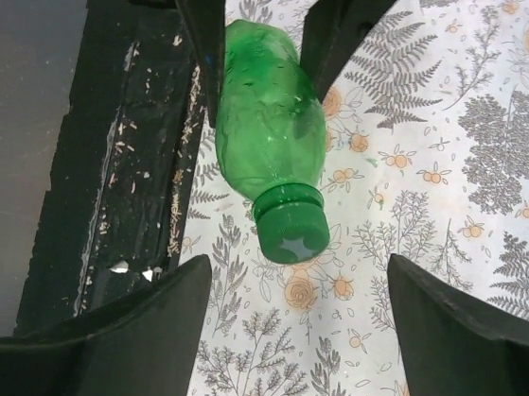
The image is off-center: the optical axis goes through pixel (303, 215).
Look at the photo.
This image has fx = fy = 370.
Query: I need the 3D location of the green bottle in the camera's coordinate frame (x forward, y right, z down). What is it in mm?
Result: 166, -15, -34
